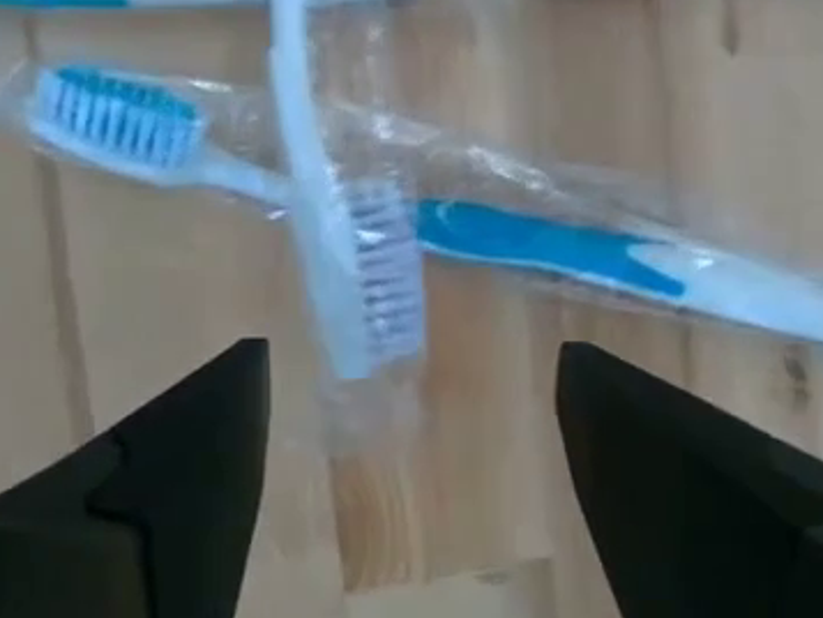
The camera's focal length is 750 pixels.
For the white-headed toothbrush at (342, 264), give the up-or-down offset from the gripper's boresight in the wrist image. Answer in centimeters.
About 0.3 centimeters up.
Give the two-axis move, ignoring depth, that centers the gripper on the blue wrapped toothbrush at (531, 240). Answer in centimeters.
2.6 centimeters right and 0.5 centimeters up should do it.
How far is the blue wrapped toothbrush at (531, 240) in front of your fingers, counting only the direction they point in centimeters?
4.0 centimeters along the approach axis.
